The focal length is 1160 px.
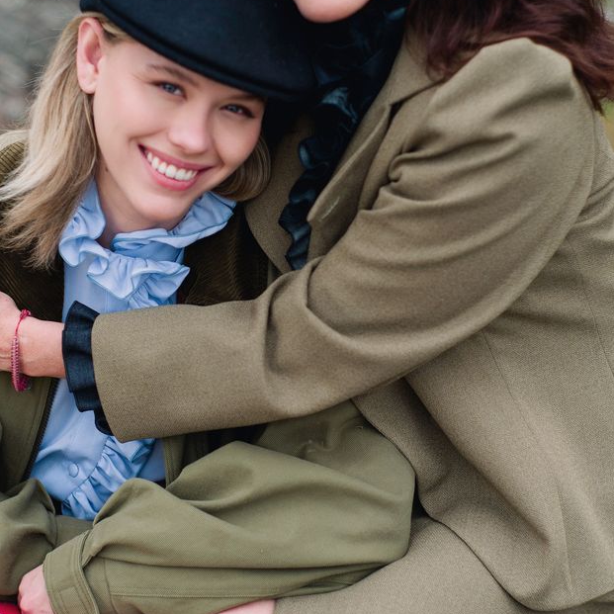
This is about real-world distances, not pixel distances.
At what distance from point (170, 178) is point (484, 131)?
598 millimetres

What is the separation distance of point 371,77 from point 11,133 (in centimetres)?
81

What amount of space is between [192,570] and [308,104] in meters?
0.88

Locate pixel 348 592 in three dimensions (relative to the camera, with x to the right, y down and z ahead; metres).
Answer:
(0.07, 0.49, 2.05)

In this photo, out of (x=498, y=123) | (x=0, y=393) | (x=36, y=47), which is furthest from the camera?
(x=36, y=47)

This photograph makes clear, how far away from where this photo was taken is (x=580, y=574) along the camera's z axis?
6.77 ft

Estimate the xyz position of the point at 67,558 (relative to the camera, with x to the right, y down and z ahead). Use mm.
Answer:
(-419, 438, 2037)

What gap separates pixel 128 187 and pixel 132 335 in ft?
0.95

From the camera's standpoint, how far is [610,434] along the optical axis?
2148 millimetres

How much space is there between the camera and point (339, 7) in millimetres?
2027

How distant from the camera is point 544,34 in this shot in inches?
77.3

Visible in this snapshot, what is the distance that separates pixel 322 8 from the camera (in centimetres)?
203

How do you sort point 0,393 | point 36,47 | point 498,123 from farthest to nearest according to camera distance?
point 36,47, point 0,393, point 498,123

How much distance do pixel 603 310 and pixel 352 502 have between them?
583mm

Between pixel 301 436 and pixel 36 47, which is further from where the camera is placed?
pixel 36 47

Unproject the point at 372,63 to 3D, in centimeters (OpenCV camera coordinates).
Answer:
(12, -43, 205)

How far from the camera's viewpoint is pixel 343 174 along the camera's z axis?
2.06 m

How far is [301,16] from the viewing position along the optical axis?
2149 mm

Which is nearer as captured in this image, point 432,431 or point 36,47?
point 432,431

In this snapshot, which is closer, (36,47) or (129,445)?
(129,445)

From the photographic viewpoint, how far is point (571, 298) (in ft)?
6.97

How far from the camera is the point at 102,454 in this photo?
7.55 feet

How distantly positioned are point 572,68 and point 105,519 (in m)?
1.14
